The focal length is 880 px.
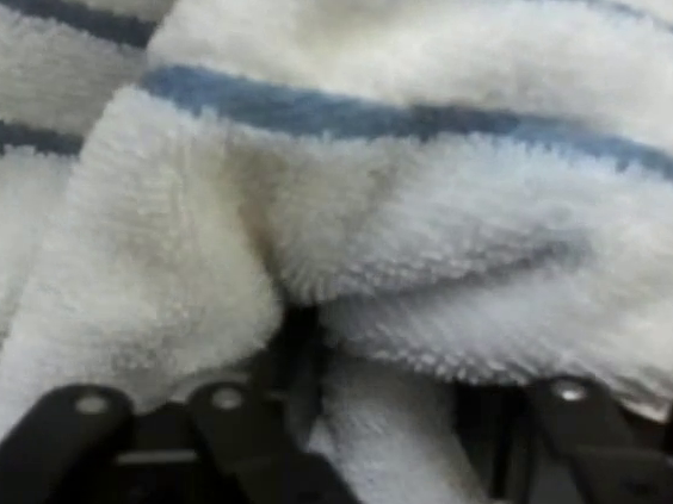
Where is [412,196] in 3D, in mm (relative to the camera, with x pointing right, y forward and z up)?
(11, 128, 8)

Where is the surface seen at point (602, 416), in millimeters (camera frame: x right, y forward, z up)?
(34, 120, -21)

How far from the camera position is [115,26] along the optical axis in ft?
0.471

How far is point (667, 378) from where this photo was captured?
0.130 meters

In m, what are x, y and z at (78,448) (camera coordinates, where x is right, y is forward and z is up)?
(-0.032, 0.105, -0.024)

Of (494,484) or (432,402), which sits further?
(432,402)

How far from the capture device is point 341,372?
14.2 cm

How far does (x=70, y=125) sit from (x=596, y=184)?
0.280 ft

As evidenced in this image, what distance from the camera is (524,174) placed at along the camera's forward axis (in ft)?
0.414

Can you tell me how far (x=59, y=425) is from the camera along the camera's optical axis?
11.0cm

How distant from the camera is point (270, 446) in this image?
0.362 ft

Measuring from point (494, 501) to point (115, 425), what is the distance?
48mm

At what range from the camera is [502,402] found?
0.417ft

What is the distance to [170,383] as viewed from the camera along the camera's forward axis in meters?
0.133

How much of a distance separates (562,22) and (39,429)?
0.091 meters

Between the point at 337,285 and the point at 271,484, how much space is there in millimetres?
42

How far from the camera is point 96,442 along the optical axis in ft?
0.349

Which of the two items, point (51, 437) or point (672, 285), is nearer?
point (51, 437)

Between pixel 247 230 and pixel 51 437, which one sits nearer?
pixel 51 437

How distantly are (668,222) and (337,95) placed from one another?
0.049 m
